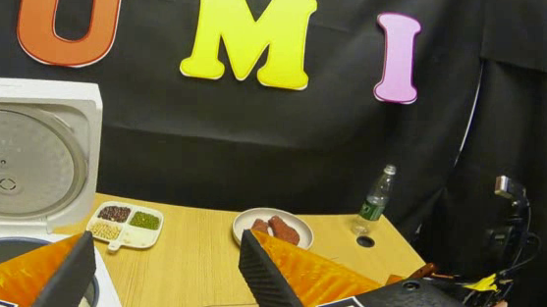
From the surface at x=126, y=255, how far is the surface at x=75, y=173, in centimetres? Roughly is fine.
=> The surface at x=126, y=255 and the surface at x=75, y=173 are 29 centimetres apart.
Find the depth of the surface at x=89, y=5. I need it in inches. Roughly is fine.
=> The camera is separated from the surface at x=89, y=5 by 23 inches.
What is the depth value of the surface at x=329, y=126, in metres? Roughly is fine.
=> In this image, the depth of the surface at x=329, y=126 is roughly 0.88 metres.
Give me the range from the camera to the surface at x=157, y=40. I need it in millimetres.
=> From the lens, the surface at x=157, y=40 is about 677 millimetres away.
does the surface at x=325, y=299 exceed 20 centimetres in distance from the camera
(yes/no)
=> No
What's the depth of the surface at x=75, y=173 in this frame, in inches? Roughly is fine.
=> The depth of the surface at x=75, y=173 is 13 inches.
